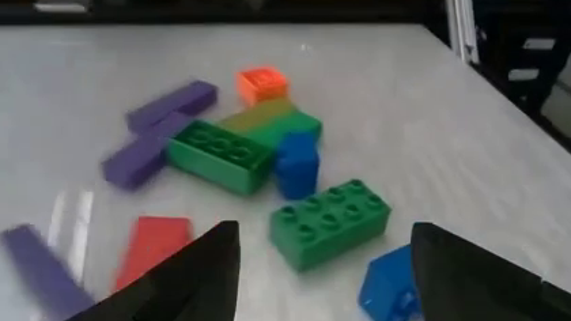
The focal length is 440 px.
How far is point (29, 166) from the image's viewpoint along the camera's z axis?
0.948 feet

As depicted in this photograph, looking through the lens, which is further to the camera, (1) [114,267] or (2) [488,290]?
(1) [114,267]

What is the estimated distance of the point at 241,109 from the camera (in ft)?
1.20

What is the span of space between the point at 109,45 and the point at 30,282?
0.31 meters

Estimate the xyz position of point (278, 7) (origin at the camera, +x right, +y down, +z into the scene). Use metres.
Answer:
(-0.009, -0.181, 0.523)

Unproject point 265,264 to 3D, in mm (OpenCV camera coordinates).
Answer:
(-11, 57, 241)

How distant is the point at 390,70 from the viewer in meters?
0.45

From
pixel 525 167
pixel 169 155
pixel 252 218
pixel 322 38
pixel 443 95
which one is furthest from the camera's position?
pixel 322 38

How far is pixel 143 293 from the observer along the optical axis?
0.226ft

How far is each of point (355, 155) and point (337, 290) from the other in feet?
0.41

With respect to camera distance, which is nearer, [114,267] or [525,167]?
[114,267]

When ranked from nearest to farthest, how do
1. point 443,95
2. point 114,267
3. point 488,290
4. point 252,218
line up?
1. point 488,290
2. point 114,267
3. point 252,218
4. point 443,95

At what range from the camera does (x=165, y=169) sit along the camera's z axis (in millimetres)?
297

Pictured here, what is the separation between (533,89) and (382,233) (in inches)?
19.46

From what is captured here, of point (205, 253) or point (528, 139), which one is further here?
point (528, 139)

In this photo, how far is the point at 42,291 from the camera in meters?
0.19

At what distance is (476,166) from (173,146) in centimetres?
21.9

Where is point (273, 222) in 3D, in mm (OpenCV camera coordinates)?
(-7, 34, 244)

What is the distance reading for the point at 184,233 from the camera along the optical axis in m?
0.23

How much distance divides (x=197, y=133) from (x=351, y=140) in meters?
0.12

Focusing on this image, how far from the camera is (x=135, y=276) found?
0.685 feet

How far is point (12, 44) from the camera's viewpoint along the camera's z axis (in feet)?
1.41

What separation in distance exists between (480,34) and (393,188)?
1.247 feet
